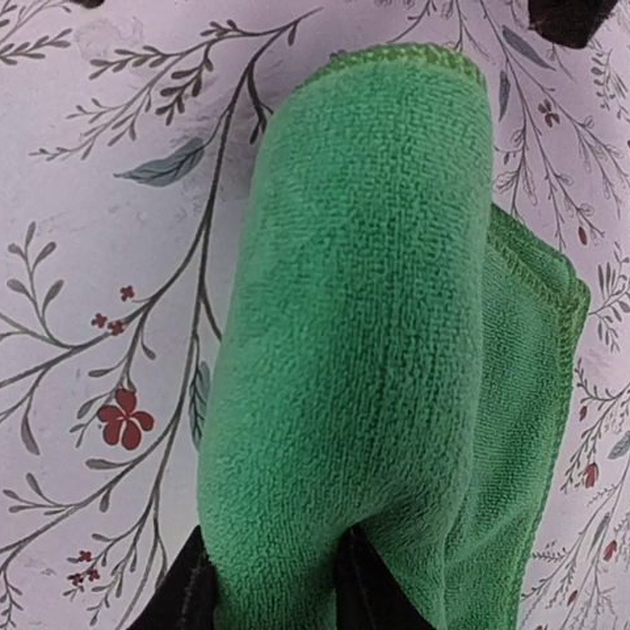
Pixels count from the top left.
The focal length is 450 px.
Operator: Are the gripper fingertips closer than 3cm to the green towel at x=393, y=379? Write 1 for yes and 0 for no.
Robot: 0
